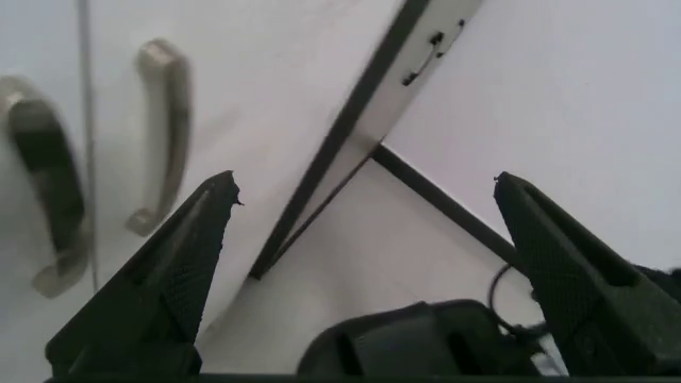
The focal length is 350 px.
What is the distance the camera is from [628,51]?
0.714 m

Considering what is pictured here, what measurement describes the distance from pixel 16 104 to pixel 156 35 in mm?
60

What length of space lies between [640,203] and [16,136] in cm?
113.8

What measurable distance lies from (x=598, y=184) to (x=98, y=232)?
1046 millimetres

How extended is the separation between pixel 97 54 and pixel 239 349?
66.6cm

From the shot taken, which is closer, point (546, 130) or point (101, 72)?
point (101, 72)

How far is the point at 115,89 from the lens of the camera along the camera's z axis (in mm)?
138

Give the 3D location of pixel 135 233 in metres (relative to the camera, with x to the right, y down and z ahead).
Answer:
(-0.113, 0.021, 0.193)

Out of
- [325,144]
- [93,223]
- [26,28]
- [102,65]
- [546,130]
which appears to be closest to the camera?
[26,28]

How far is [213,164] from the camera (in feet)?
0.796

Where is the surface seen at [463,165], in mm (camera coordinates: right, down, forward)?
(365, -89, 1003)

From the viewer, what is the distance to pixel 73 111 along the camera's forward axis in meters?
0.125

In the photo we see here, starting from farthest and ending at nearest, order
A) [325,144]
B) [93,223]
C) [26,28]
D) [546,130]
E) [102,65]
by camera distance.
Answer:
[546,130] → [325,144] → [93,223] → [102,65] → [26,28]

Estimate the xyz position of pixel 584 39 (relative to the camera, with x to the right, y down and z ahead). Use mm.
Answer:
(530, -335, 731)

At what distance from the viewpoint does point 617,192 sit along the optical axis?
2.816 feet

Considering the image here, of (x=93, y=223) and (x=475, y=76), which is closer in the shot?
(x=93, y=223)

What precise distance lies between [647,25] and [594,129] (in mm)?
225

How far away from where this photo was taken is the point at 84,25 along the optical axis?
115 mm

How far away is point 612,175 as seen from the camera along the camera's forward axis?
84.3cm

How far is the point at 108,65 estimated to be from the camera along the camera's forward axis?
0.130 meters

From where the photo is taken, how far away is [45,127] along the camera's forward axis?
0.115 m

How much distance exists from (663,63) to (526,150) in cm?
30.7

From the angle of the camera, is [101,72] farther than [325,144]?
No
